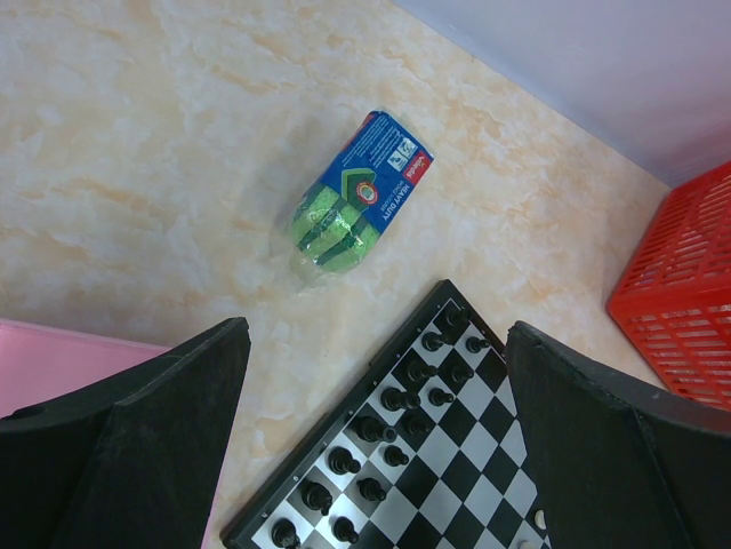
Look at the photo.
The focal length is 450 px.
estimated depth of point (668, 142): 59.6 cm.
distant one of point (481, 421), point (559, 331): Point (559, 331).
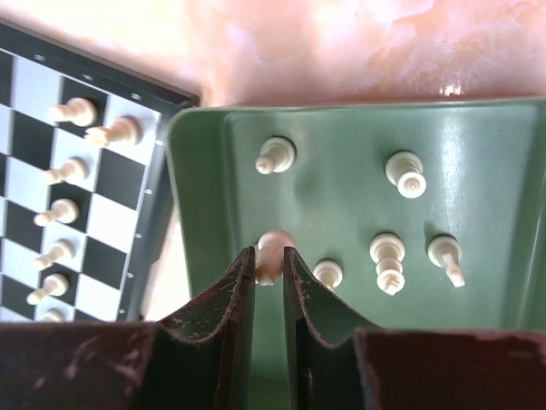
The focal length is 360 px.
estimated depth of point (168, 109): 19.7 cm.
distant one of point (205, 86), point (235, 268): Point (205, 86).
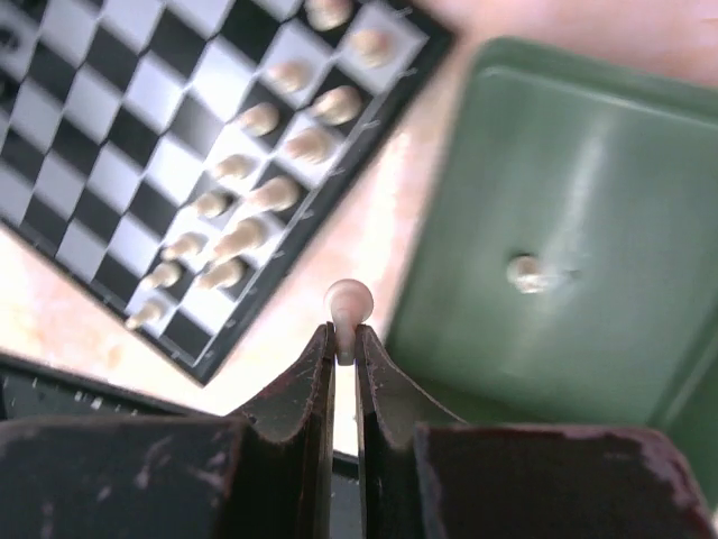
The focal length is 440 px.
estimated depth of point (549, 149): 23.4 cm.
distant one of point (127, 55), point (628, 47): Point (127, 55).
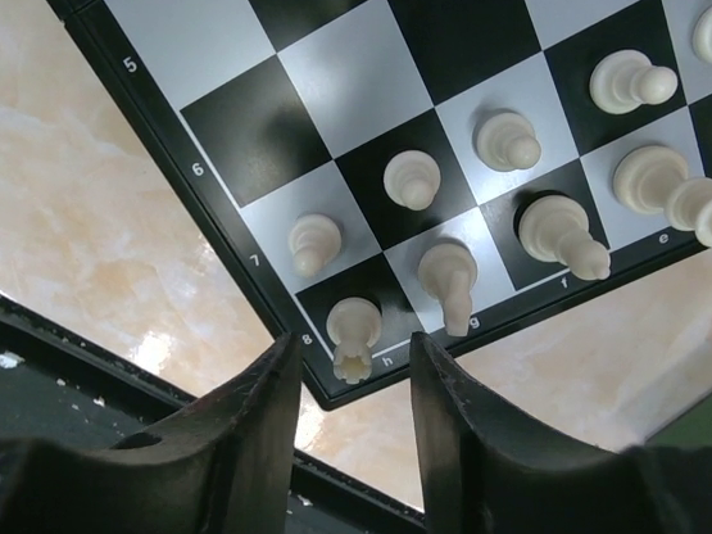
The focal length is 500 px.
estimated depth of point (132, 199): 16.6 cm.
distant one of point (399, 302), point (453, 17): Point (399, 302).
